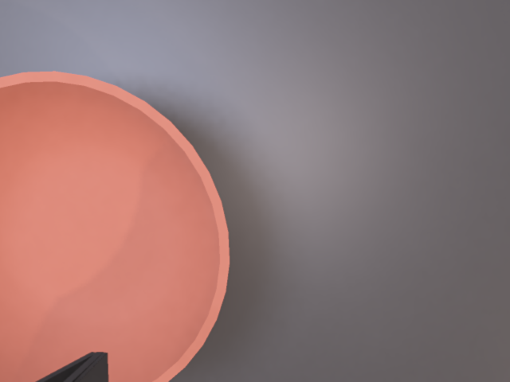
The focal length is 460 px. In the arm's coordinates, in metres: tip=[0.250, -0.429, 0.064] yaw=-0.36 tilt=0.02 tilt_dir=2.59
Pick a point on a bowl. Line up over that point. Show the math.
Bowl: pixel (91, 232)
Going straight down, the gripper lands at: (320, 290)
Gap right in the image ≈ -0.086 m
Gap up in the image ≈ 0.021 m
Image right, in the arm's axes = (cos(yaw), sin(yaw)) = (cos(-0.36), sin(-0.36)) = (0.936, -0.352)
Image up, in the arm's axes = (-sin(yaw), cos(yaw)) = (0.352, 0.936)
Move = gap right · image right + gap up · image up = -0.086 · (0.936, -0.352) + 0.021 · (0.352, 0.936) = (-0.073, 0.050) m
New position = tip + move = (0.250, -0.429) + (-0.073, 0.050) = (0.177, -0.379) m
Distance to move = √((-0.073)² + 0.050²) = 0.088 m
Lined up to begin with (within 0.02 m)? 0.088 ≥ 0.02, so no
